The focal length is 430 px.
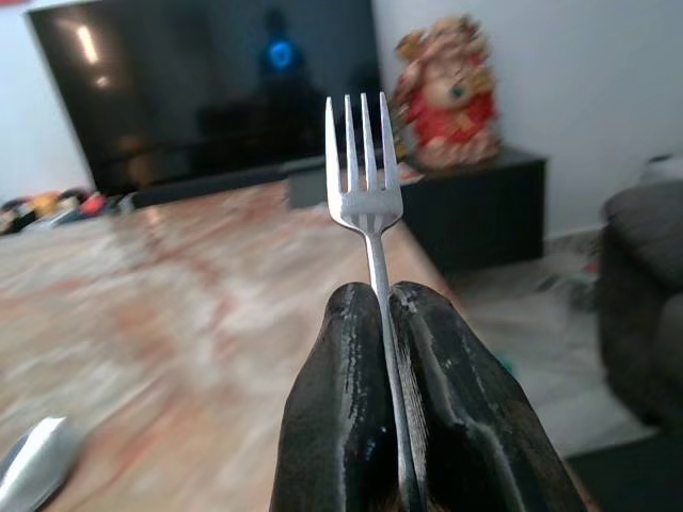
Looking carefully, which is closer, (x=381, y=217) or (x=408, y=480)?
(x=408, y=480)

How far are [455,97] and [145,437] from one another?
132.2 cm

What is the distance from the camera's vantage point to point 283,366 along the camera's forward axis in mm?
303

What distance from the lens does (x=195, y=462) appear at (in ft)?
0.78

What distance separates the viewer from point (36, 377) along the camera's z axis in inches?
13.66

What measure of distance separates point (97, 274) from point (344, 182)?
501mm

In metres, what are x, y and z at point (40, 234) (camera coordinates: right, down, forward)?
(-0.576, -0.037, 0.826)

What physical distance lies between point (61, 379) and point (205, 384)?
0.13 m

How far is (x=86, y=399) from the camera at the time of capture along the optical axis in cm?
30.7

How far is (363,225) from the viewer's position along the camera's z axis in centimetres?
12.7

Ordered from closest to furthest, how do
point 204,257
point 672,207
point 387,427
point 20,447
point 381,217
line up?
point 387,427
point 381,217
point 20,447
point 204,257
point 672,207

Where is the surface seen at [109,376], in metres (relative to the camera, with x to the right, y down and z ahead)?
(-0.177, 0.094, 0.330)

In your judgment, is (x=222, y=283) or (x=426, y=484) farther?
(x=222, y=283)

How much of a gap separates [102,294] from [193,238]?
0.16m

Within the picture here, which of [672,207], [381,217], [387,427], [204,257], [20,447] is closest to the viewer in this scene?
[387,427]

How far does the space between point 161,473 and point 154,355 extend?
0.13m

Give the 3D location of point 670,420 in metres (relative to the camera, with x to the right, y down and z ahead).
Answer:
(0.645, 0.327, 0.842)

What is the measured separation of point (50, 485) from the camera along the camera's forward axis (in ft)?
0.77

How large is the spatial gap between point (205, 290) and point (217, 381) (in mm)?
160

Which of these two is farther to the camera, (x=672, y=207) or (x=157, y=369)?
(x=672, y=207)

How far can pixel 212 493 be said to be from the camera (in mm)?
216

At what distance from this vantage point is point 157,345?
14.16 inches

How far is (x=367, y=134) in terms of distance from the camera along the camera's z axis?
0.17 meters
